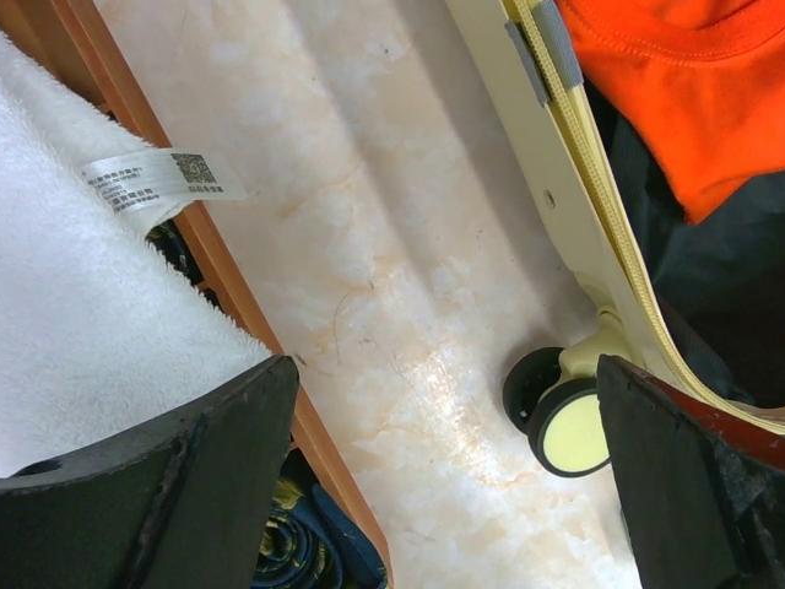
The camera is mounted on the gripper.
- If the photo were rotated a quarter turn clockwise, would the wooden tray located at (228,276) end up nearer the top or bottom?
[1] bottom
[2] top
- 2
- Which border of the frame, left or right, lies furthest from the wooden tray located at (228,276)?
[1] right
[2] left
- 1
